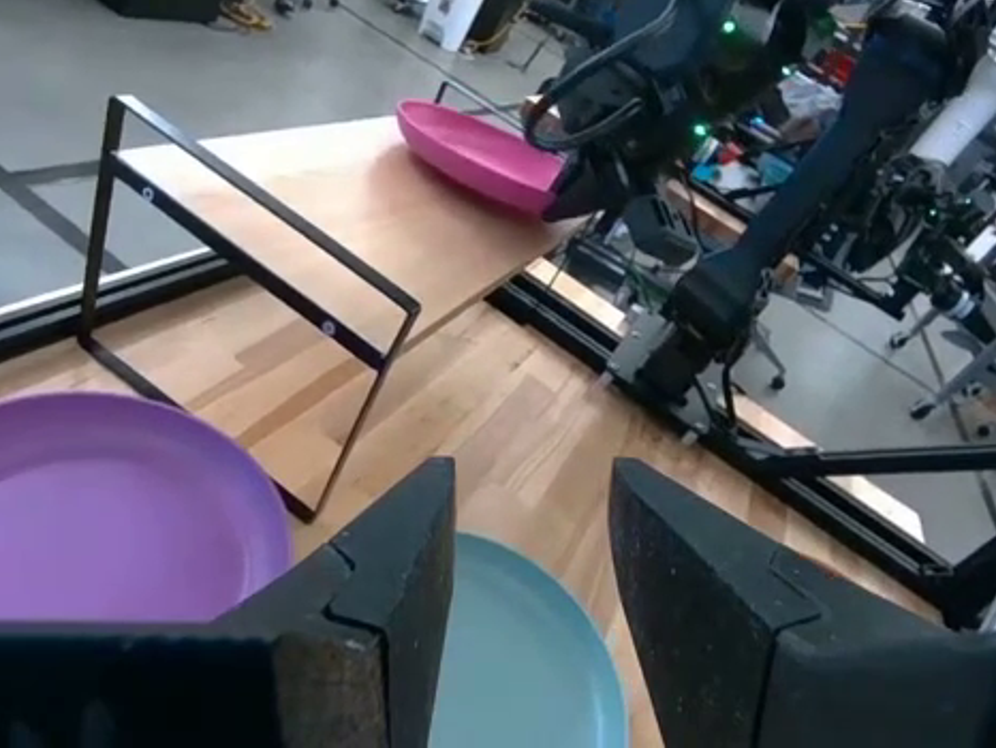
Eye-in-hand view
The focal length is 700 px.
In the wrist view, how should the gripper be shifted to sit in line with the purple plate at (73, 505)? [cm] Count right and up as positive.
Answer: -22.9, -13.9
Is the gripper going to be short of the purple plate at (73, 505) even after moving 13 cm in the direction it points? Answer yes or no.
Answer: Yes.
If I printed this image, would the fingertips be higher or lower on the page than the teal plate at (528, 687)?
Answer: Higher.
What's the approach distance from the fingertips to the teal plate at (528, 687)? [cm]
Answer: 22.9
